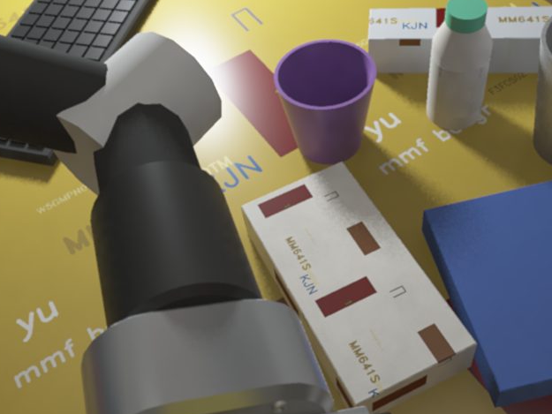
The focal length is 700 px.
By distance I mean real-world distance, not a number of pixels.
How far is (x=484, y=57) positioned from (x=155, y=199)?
1.174 ft

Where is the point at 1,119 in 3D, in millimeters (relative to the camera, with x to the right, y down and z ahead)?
(-126, -40, 319)

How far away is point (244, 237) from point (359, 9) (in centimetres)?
29.2

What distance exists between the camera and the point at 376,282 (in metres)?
0.47

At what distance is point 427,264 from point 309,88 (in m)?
0.18

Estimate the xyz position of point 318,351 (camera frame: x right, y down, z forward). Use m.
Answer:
(0.029, 0.098, 0.473)

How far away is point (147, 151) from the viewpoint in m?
0.30

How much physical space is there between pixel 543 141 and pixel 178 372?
0.43 metres

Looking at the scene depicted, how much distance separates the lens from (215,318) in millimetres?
235

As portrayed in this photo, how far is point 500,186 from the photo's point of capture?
556 mm

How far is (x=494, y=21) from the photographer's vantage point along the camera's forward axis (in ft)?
2.02

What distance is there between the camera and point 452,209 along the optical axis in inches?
20.26

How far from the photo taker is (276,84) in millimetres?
542

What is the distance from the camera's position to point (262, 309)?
242 millimetres

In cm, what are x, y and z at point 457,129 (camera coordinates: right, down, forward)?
(15.4, -6.6, 59.6)

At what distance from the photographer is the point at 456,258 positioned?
0.49 meters
